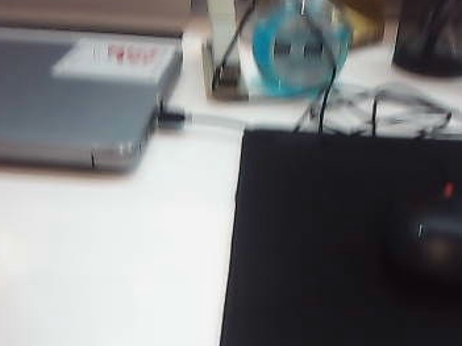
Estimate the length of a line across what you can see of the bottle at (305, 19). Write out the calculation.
Real span ≈ 7.4 cm
Opposite edges: (253, 38), (334, 10)
Span in pixels = √((334 - 253)² + (38 - 10)²) = 86 px
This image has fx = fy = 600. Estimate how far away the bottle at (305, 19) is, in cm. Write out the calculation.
Depth = focal length × real span / span in pixels = 600 × 7.4 / 86 = 51.6 cm
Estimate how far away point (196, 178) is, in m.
0.42
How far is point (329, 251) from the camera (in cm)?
34.4
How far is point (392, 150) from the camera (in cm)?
45.7
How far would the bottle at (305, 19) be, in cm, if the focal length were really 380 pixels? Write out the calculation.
Depth = focal length × real span / span in pixels = 380 × 7.4 / 86 = 32.7 cm
